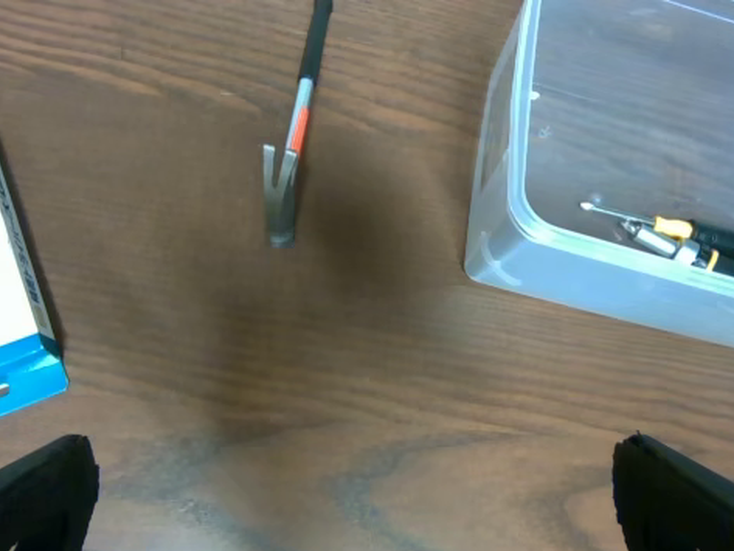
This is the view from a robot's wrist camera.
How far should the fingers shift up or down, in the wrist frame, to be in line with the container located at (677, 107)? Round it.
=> Roughly 2 cm up.
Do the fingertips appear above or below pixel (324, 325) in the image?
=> In the image, the fingertips are below pixel (324, 325).
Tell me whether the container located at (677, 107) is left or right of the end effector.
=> The answer is right.
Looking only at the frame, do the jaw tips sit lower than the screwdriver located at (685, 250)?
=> Yes.
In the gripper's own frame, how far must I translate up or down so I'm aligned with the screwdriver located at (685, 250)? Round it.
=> Move 5 cm down.
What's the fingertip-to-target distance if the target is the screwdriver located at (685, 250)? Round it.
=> About 31 cm straight-line.
